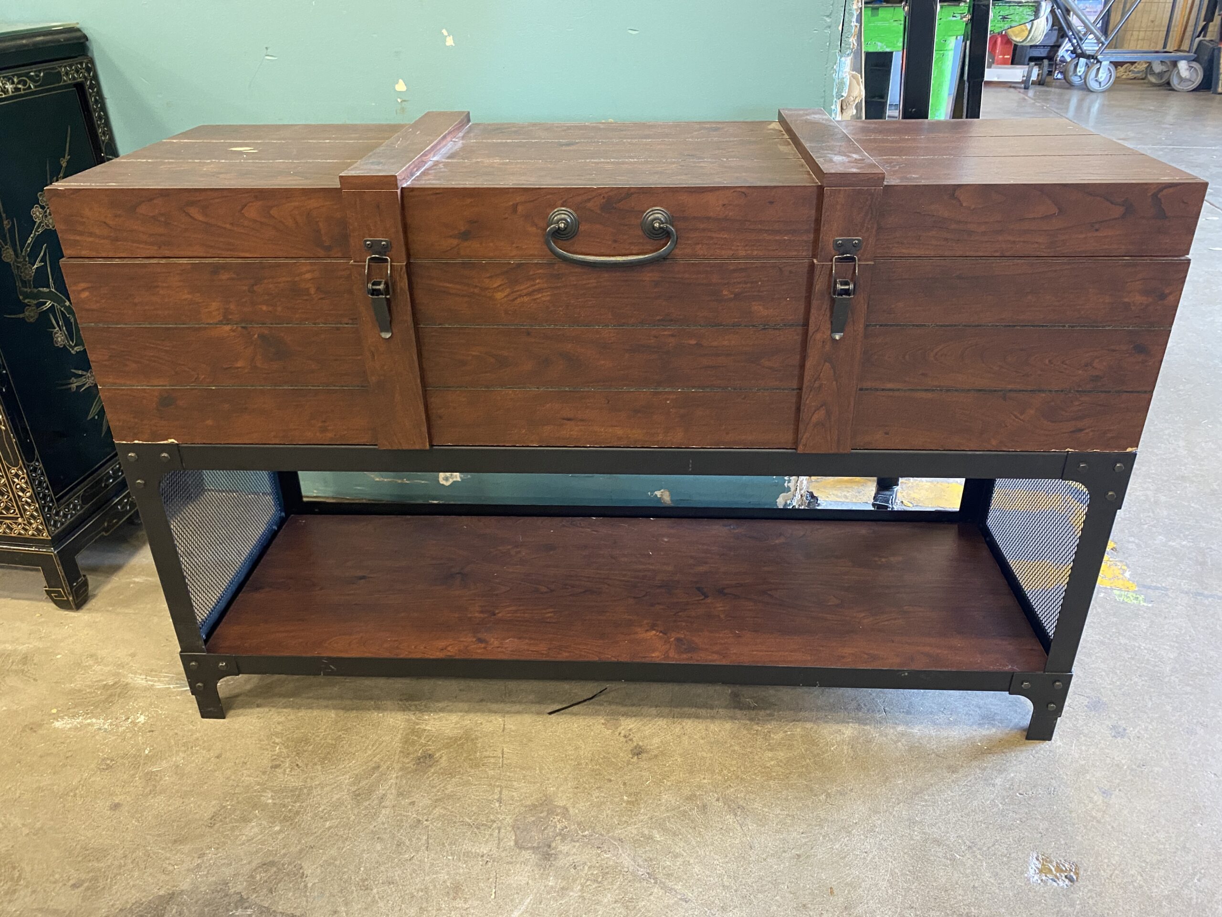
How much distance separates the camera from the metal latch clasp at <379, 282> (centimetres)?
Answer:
It's about 125.7 cm away.
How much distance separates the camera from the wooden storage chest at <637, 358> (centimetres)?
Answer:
It's about 131.0 cm away.
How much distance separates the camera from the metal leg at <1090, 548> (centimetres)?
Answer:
It's about 138.7 cm away.
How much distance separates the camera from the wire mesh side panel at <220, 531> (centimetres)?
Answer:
It's about 169.1 cm away.
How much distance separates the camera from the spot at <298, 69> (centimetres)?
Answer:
It's about 167.5 cm away.
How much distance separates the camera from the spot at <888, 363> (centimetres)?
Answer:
It's about 128.9 cm away.
